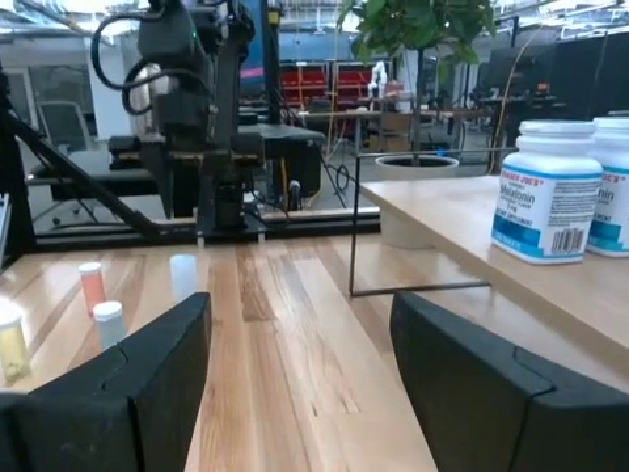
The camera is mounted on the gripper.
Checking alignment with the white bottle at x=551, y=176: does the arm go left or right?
Right.

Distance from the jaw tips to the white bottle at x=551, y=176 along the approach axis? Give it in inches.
5.6 inches.

